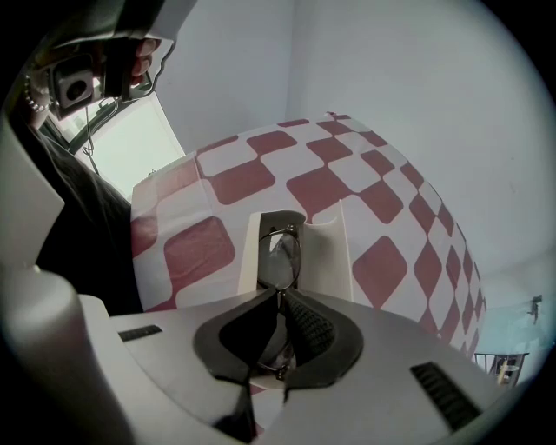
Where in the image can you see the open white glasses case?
(344, 253)

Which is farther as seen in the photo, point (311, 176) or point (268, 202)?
point (311, 176)

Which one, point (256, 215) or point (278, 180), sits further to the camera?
point (278, 180)

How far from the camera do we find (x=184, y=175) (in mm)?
182

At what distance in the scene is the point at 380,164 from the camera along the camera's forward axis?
22.0cm

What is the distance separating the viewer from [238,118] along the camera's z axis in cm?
91.9

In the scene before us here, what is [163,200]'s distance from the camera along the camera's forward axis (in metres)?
0.160

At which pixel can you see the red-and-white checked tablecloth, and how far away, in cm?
[235,182], 17.7 cm

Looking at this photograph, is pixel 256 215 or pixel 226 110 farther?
pixel 226 110

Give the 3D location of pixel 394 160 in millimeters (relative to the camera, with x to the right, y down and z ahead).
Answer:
(276, -150, 236)

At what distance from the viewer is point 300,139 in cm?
23.2

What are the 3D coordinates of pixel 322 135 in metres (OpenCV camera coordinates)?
(0.094, -0.191, 0.247)

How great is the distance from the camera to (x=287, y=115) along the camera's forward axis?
1.132 m

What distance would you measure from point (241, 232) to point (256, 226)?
2.5 centimetres

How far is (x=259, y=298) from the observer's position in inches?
3.51

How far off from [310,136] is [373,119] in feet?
2.514

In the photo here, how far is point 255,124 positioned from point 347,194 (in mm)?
1299

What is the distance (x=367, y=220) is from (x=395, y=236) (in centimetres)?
5.2

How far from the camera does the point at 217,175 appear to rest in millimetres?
182
